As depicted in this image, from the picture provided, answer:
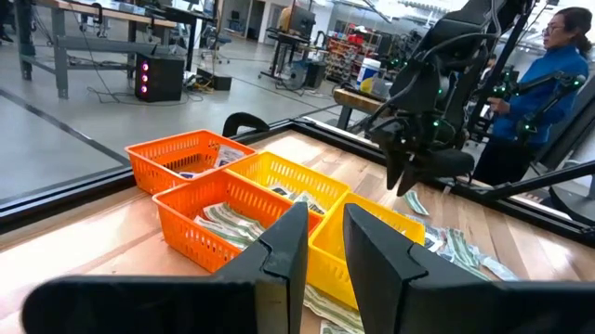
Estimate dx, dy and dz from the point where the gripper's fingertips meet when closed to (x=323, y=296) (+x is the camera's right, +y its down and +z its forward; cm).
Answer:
(1.4, 11.0, 19.6)

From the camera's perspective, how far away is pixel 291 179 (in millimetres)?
482

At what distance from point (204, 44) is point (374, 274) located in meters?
4.191

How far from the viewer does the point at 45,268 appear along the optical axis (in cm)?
26.4

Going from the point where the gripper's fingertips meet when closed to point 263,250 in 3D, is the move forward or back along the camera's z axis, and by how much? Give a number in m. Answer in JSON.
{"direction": "back", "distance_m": 0.040}

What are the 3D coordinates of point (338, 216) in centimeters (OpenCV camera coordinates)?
(5.1, 6.2, 39.6)

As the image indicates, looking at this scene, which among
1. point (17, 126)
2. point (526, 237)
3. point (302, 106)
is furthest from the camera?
point (302, 106)

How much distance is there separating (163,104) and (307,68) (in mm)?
1929

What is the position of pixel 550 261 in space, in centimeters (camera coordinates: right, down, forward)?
(41.7, 15.3, 49.5)

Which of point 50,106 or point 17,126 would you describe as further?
point 50,106

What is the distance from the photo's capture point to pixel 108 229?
1.059 feet

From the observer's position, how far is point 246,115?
67.1cm

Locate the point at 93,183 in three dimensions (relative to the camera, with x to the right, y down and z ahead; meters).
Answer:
(-0.250, 0.016, 0.361)

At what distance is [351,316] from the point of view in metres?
0.292

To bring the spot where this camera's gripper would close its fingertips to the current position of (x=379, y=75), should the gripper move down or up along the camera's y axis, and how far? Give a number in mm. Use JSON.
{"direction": "up", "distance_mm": 533}

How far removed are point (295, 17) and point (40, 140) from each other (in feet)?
10.242

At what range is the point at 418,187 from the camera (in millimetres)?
651

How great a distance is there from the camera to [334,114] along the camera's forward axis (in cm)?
334.6

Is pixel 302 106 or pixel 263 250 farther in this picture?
pixel 302 106

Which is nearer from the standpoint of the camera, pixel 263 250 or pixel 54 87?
pixel 263 250

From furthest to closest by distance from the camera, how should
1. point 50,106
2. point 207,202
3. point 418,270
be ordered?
point 50,106 > point 207,202 > point 418,270

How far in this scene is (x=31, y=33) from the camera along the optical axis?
2774 mm

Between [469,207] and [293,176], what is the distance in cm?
39.1

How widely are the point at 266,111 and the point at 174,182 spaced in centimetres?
300.6

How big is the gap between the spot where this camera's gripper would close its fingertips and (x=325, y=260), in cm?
19.9

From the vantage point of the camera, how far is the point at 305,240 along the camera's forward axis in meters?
0.084

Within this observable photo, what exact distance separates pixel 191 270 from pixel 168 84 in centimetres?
302.9
